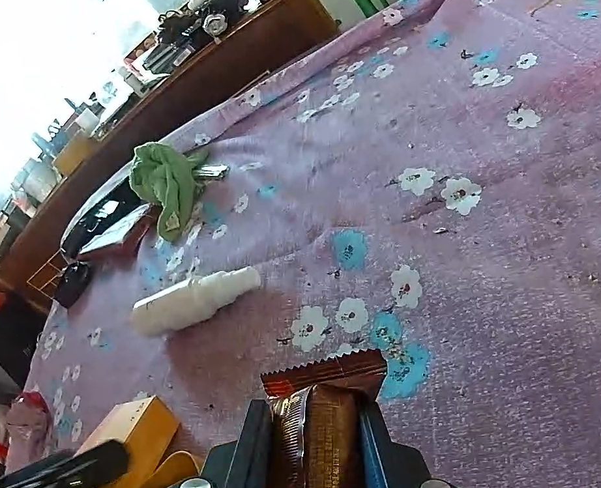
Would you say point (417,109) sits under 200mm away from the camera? No.
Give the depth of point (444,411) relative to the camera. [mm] ~137mm.
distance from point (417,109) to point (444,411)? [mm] ~228mm.
